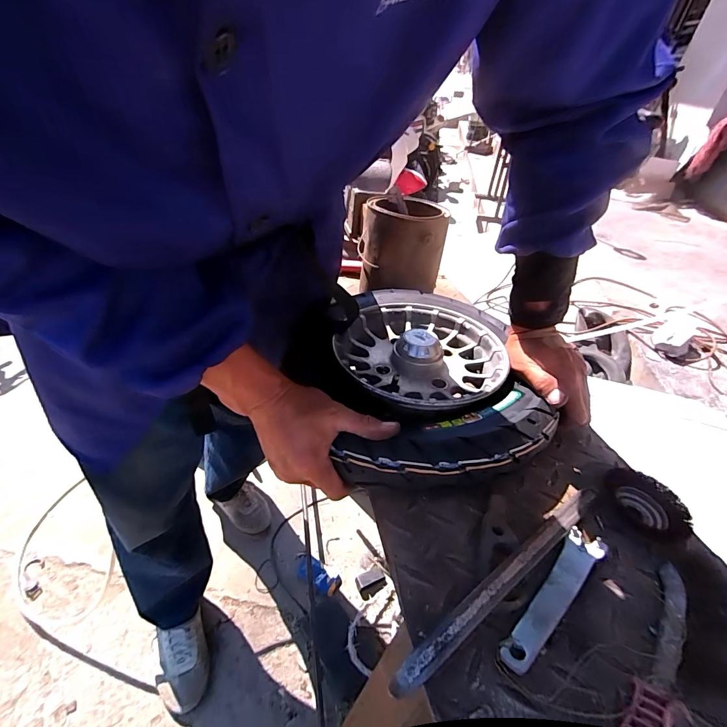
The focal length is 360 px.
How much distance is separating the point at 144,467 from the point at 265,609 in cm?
55.7

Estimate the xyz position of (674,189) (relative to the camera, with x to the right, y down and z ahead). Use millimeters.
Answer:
(1811, -1014, 2127)

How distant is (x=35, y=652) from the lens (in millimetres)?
778

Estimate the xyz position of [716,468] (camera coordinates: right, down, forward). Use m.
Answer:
(0.893, 0.265, 0.922)

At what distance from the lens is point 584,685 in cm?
25.7

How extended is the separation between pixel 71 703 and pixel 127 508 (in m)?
0.527

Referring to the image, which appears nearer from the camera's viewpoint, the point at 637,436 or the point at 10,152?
the point at 10,152

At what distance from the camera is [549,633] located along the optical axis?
0.275 m

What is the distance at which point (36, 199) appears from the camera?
0.583 ft

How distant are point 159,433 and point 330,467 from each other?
30.7 centimetres

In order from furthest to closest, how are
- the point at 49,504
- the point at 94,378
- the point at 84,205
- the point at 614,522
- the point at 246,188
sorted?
the point at 49,504
the point at 94,378
the point at 614,522
the point at 246,188
the point at 84,205

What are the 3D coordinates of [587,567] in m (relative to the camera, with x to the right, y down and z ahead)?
(0.193, 0.176, 0.315)

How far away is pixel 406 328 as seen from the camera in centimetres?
54.1

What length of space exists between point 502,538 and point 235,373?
0.283 m

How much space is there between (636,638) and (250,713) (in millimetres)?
796

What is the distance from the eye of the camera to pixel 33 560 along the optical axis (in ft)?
2.993

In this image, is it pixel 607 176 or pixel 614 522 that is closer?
pixel 607 176

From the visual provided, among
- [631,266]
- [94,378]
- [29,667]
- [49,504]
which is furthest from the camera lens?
[631,266]

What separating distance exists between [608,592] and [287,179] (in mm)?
420

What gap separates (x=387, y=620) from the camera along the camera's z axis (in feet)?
2.831

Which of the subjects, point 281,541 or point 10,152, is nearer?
point 10,152

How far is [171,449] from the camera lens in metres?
0.545

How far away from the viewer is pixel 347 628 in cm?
80.1
